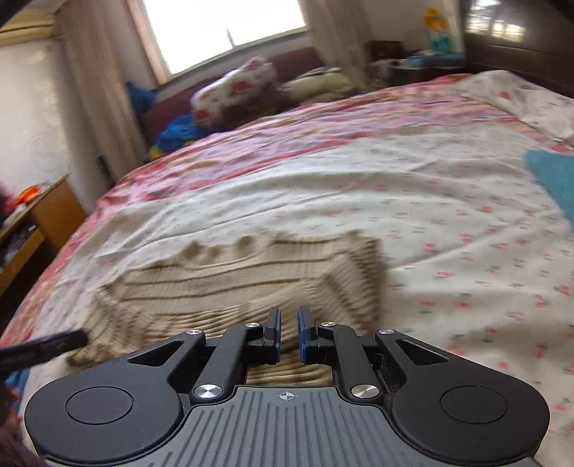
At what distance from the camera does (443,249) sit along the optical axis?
243 millimetres

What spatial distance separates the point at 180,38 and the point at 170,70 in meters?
0.330

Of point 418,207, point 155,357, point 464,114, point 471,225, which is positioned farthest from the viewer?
point 464,114

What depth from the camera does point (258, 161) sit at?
0.609 m

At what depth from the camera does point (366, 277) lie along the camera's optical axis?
210mm

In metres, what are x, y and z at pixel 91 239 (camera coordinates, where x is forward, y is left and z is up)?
(0.548, 0.499, 0.023)

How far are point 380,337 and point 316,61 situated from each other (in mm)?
2119

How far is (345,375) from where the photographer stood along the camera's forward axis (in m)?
0.063

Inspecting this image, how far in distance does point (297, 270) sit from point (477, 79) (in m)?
0.939

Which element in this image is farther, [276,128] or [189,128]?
[189,128]

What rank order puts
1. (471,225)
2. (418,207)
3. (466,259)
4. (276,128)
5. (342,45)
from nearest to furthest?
1. (466,259)
2. (471,225)
3. (418,207)
4. (276,128)
5. (342,45)

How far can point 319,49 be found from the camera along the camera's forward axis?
63.01 inches

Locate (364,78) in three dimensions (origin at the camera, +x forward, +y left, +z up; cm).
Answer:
(164.1, -57.0, 125.4)

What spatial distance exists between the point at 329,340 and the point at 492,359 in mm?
154

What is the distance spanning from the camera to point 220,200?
0.505 meters

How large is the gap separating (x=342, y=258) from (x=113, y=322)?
26.1 cm

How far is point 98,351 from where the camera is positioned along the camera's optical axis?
222mm

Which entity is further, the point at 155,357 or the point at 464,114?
the point at 464,114

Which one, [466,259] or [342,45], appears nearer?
[466,259]

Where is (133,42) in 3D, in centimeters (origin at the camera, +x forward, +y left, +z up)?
(155.3, 136.7, 182.1)

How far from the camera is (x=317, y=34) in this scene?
153.4cm

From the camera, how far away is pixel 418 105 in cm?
65.4

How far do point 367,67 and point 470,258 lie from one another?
6.529 ft
